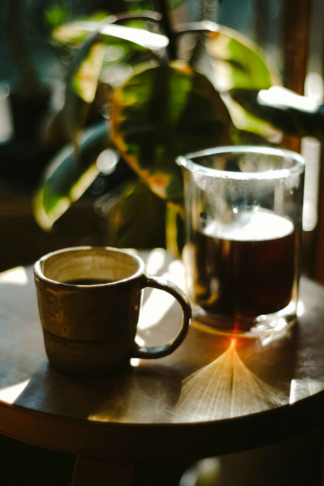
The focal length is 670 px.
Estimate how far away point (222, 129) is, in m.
0.73
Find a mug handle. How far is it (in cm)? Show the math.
Location: (184, 325)
Endpoints: (160, 356), (171, 282)
Span in the image = sqrt((171 - 160)^2 + (356 - 282)^2) = 75 px
Actual span ≈ 6.0 cm
Depth = focal length * actual span / span in the image = 670 * 6.0 / 75 = 53.6 cm
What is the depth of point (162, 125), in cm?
72.1
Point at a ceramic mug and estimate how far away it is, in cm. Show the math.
Location: (96, 309)
Endpoints: (34, 274), (174, 350)
Span in the image = sqrt((174 - 34)^2 + (350 - 274)^2) = 159 px
Actual span ≈ 12.3 cm
Depth = focal length * actual span / span in the image = 670 * 12.3 / 159 = 51.8 cm
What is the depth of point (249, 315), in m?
0.60
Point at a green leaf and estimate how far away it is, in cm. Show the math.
Location: (166, 123)
Endpoints: (146, 182), (187, 64)
Span in the image = sqrt((187 - 146)^2 + (182 - 64)^2) = 125 px
Actual span ≈ 13.4 cm
Depth = focal length * actual span / span in the image = 670 * 13.4 / 125 = 71.8 cm
